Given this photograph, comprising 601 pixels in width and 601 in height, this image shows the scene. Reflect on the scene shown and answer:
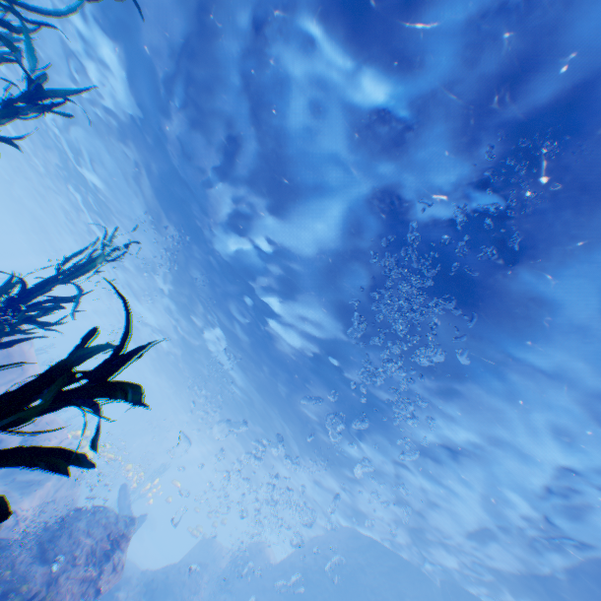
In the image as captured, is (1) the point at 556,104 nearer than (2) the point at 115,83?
Yes

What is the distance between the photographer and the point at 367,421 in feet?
44.1

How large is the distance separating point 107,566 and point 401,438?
10055 millimetres

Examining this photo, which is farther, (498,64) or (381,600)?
(381,600)

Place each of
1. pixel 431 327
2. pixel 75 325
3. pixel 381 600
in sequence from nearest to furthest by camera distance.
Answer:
1. pixel 431 327
2. pixel 381 600
3. pixel 75 325

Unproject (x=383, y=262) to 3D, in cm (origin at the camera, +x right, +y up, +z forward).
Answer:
(228, 103, 862)

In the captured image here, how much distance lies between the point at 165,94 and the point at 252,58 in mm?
4579

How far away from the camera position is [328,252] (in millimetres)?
9764

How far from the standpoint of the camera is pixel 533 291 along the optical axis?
6.54 meters

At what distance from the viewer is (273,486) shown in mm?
31100

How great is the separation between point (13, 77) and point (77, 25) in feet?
37.5

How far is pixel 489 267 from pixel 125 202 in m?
18.5

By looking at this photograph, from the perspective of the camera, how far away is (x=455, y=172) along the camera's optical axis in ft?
20.8

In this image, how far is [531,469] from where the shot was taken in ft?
29.6

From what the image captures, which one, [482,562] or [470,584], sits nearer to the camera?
[482,562]

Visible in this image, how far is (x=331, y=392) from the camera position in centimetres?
1412

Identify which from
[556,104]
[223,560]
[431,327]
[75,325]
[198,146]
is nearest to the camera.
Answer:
[556,104]

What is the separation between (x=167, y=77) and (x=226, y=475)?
1990 inches

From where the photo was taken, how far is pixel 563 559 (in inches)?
398

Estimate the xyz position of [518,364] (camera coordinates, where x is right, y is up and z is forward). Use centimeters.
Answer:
(529, -155, 760)

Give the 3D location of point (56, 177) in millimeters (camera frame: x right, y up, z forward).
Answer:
(-18339, 9198, 23907)

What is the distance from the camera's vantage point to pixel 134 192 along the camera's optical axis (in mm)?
16489

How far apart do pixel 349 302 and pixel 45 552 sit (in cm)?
1001
